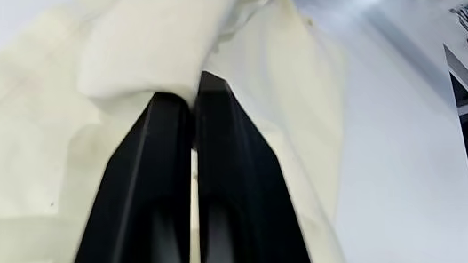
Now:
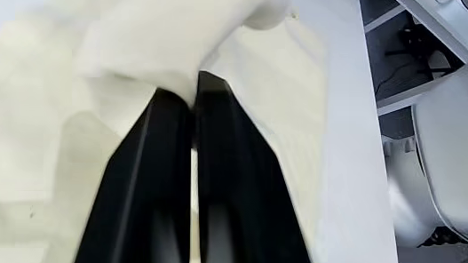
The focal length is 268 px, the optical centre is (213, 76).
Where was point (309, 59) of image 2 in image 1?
[417, 190]
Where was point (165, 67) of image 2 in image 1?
moved
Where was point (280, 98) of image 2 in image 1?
[391, 241]
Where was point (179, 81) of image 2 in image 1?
moved
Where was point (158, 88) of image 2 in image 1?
on the gripper
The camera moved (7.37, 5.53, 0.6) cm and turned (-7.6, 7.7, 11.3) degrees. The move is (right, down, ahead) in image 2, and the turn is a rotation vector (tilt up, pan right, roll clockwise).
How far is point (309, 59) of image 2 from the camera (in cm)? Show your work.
In image 1: (417, 190)
Lens distortion: small
Without the rotation = (417, 190) rotated by (7.6, -7.7, -11.3) degrees = (372, 109)
Parallax in x = 372 - 309 = 63 px
Pixels from centre = 372 - 213 = 159 px
Depth = (focal length * move right - pixels from centre * move ahead) / parallax = (268 * 7.37 - 159 * 0.6) / 63 = (1975.16 - 95.4) / 63 = 1879.76 / 63 = 29.8 cm
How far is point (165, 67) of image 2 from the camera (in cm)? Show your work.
In image 1: it moved, so can't triangulate
Depth by eye ~ 7.5 cm
